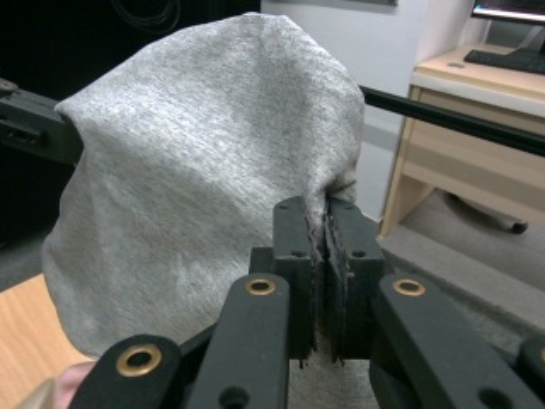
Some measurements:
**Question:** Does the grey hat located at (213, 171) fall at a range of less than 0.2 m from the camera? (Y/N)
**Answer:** Y.

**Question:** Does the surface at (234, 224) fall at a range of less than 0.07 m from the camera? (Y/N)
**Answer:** N.

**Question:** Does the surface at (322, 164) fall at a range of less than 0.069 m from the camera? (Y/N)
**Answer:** N.

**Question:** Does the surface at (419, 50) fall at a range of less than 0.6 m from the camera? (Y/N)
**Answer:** N.

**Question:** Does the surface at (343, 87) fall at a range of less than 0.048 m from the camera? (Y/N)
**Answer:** N.

